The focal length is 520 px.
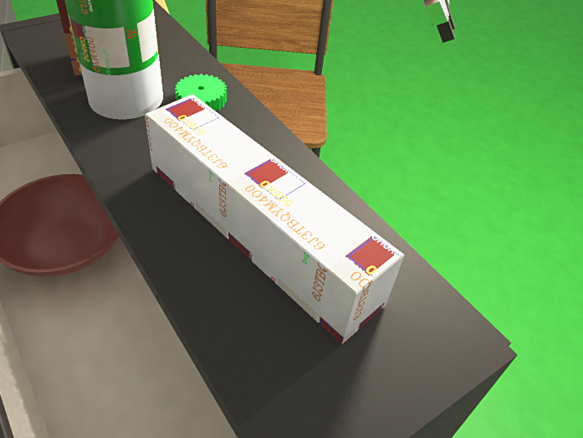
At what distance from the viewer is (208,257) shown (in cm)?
32.5

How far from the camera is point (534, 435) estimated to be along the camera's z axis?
151.5 cm

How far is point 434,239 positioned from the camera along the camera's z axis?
78.82 inches

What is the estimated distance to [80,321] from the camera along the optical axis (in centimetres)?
41.4

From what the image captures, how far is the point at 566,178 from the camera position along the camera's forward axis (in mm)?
2316

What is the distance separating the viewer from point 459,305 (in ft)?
1.038

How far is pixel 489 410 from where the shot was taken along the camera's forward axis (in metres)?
1.555

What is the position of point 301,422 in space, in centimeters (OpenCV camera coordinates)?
(0.5, 10.0, 26.0)

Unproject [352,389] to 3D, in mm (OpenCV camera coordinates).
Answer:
(32, 88, 274)

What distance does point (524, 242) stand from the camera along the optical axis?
2032 millimetres

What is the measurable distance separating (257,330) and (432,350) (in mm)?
98

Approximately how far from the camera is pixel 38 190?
472 mm

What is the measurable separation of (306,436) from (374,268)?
0.088 meters

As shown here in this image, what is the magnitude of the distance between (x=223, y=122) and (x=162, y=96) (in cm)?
12.2

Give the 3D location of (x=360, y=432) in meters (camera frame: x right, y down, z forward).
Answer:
(0.034, 0.105, 0.259)

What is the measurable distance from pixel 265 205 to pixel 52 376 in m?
0.221
